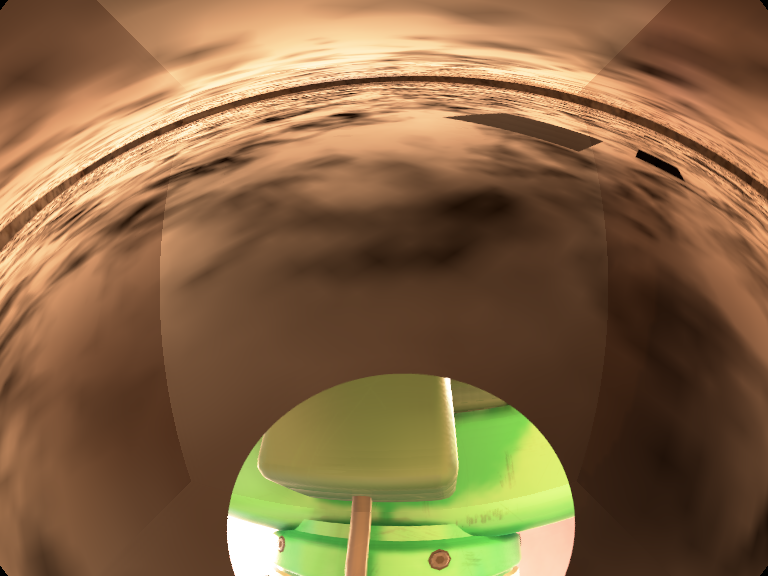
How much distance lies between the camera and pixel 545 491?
0.128ft

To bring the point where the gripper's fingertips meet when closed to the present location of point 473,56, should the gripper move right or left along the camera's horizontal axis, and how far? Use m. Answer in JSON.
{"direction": "right", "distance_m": 0.035}

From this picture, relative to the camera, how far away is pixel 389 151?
0.06 meters

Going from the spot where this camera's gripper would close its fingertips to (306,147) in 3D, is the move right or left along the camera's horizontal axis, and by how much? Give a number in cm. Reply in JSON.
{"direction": "left", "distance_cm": 2.9}

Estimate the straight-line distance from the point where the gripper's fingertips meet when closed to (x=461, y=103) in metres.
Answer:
0.11

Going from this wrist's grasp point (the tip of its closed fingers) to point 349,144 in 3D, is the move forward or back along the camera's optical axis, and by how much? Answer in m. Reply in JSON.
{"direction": "back", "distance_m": 0.088}

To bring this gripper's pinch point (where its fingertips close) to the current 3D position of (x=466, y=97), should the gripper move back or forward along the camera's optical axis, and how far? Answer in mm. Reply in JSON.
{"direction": "forward", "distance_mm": 59}

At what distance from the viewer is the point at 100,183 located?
0.463 feet

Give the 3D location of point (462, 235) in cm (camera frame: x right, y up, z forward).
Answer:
(0.9, 0.6, 3.2)

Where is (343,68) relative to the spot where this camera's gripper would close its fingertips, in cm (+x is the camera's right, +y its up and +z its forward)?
(-4.2, 16.4, 3.3)

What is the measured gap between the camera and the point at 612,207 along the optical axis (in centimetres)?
3.9

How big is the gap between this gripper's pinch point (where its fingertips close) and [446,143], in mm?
93

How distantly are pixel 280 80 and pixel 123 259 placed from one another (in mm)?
276

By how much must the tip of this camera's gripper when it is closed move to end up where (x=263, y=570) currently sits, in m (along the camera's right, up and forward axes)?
(-0.766, -1.799, 0.888)

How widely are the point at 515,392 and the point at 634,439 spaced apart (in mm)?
10

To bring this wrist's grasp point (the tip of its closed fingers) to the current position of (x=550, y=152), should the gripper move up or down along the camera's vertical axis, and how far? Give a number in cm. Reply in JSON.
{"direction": "up", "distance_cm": 1.7}

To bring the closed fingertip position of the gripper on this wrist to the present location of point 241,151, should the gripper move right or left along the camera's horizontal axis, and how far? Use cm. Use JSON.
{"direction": "left", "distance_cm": 5.6}

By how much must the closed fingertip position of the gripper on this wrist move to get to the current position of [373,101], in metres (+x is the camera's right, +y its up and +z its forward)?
(-0.015, 0.116, 0.022)

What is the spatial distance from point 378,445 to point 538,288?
0.097 ft

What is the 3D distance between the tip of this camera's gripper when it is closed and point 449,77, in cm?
125.2
